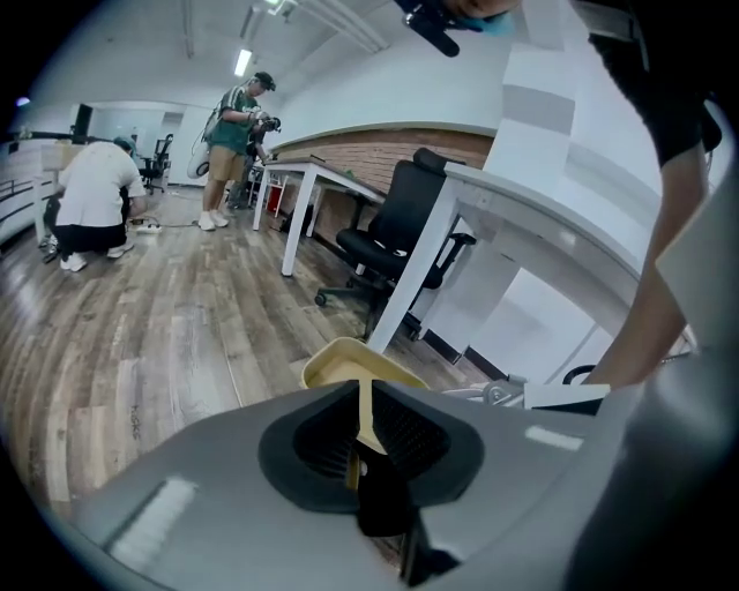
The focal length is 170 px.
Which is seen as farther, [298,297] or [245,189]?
[245,189]

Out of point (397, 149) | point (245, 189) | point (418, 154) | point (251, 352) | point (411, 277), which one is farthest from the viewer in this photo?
point (245, 189)

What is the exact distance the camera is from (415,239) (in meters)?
1.023

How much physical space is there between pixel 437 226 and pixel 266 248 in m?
1.478

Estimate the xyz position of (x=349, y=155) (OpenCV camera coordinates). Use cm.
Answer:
(-22.0, -165.4, 170.8)

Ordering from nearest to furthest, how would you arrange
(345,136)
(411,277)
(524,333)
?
1. (411,277)
2. (524,333)
3. (345,136)

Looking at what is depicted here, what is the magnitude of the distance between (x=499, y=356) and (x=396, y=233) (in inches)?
41.08

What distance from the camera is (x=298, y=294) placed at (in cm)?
101.0

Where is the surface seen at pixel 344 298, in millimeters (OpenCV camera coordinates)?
(-161, 11, 1187)

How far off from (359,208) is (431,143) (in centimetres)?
96.9

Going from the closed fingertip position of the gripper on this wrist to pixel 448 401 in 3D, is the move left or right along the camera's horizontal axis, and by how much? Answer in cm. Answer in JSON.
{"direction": "right", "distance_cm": 3.0}

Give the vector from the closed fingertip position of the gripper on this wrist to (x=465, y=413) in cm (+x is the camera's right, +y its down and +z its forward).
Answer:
(3.1, -0.6, -5.2)

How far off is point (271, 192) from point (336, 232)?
206.3 centimetres

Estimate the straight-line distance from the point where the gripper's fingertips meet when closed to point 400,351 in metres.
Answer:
0.859

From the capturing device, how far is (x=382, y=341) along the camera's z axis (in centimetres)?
61.1

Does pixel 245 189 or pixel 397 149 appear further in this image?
pixel 245 189

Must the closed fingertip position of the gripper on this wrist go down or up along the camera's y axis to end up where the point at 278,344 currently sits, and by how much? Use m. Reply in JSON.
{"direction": "down", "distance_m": 0.141}

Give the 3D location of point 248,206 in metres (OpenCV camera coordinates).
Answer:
(-2.146, -1.638, 2.585)

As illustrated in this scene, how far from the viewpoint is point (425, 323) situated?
1.064m

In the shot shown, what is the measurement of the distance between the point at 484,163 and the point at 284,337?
62.55 inches

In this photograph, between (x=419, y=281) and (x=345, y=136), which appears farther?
(x=345, y=136)

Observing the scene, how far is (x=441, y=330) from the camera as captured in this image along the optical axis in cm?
101.4

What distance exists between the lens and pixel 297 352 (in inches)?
25.99

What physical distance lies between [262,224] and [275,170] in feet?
3.005

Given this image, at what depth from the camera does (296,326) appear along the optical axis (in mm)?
785

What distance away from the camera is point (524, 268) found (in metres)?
0.392

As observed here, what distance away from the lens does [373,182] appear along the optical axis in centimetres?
153.1
